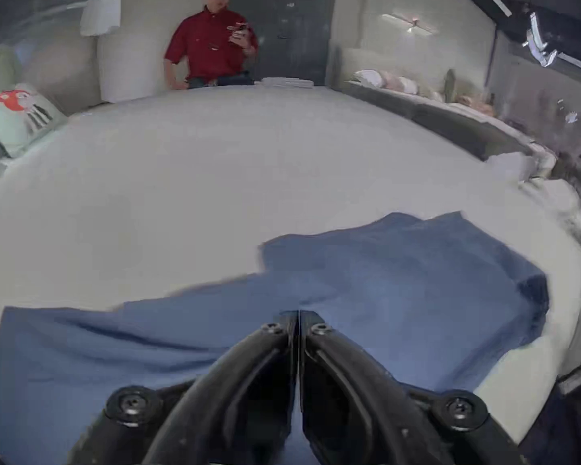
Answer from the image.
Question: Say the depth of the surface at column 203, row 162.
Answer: About 11.8 inches.

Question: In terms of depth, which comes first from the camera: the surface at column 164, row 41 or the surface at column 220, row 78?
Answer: I'd say the surface at column 220, row 78.

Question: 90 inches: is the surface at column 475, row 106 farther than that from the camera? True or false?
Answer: true

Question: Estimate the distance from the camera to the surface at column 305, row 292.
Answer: The surface at column 305, row 292 sits about 6.1 inches away.

